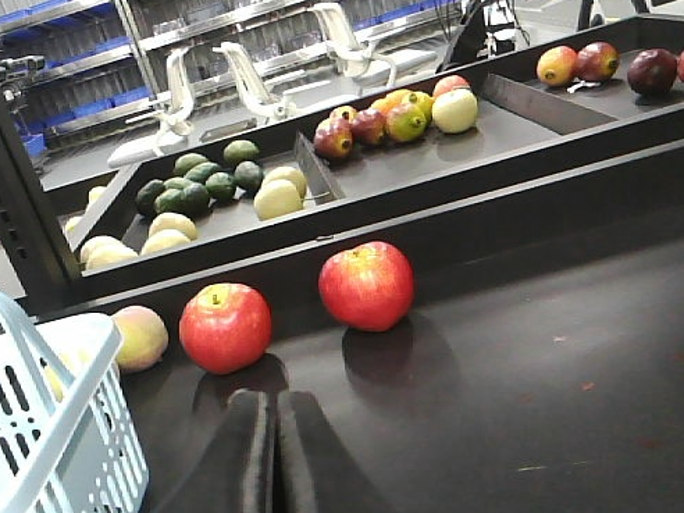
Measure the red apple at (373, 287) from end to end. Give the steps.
Physical span ≈ 9.4 cm
Endpoints: (325, 304), (411, 274)
Span in pixels = √((411 - 325)² + (304 - 274)²) = 91 px
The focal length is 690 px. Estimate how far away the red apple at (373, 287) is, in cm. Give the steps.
Distance from the camera = focal length × physical span / span in pixels = 690 × 9.4 / 91 = 71.3 cm
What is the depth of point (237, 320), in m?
0.695
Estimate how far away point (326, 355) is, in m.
0.710
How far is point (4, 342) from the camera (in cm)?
58.9
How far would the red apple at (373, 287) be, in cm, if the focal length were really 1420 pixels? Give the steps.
Distance from the camera = focal length × physical span / span in pixels = 1420 × 9.4 / 91 = 146.7 cm
